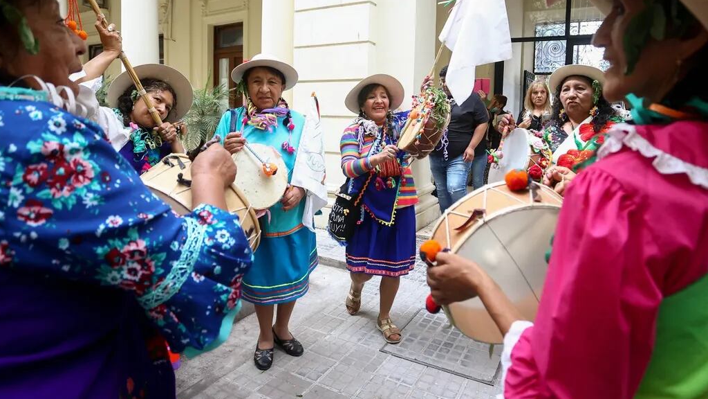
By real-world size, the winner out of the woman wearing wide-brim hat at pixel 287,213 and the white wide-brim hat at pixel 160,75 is the woman wearing wide-brim hat.
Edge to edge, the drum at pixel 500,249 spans 0.4 meters.
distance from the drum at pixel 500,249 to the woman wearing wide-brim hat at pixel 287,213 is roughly 1.3 meters
